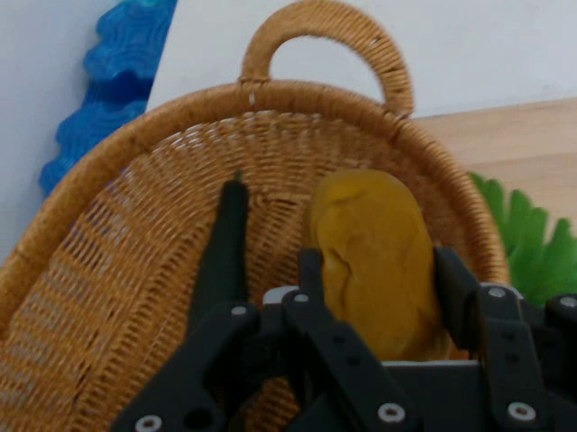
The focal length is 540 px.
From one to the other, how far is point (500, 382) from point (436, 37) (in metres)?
0.385

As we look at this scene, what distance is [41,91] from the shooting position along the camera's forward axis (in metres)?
0.703

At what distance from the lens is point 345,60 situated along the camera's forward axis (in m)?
0.479

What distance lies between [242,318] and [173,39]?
0.436 meters

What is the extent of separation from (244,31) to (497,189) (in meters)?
0.281

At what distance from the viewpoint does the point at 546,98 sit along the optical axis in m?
0.388

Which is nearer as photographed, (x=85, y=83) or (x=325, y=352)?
(x=325, y=352)

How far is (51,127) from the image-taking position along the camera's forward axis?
729 mm

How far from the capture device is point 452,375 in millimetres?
117

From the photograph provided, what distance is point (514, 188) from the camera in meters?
0.347

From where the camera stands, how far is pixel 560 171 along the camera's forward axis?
1.149 feet

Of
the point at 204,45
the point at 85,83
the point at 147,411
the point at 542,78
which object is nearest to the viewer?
the point at 147,411

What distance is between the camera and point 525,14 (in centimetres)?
43.1

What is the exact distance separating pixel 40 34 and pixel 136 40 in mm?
119

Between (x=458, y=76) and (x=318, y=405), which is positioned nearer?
(x=318, y=405)

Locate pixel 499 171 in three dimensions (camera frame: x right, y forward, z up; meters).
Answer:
(0.136, 0.356, 0.029)

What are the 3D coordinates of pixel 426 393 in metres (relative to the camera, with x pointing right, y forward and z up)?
(0.028, 0.111, -0.036)

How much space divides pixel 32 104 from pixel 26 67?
0.153 ft

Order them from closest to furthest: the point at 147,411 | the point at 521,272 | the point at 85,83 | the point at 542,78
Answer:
the point at 147,411
the point at 521,272
the point at 542,78
the point at 85,83

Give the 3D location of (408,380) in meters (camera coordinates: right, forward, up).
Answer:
(0.025, 0.116, -0.035)

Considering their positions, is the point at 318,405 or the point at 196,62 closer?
the point at 318,405

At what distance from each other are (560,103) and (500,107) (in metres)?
0.038

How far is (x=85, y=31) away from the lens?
759 mm
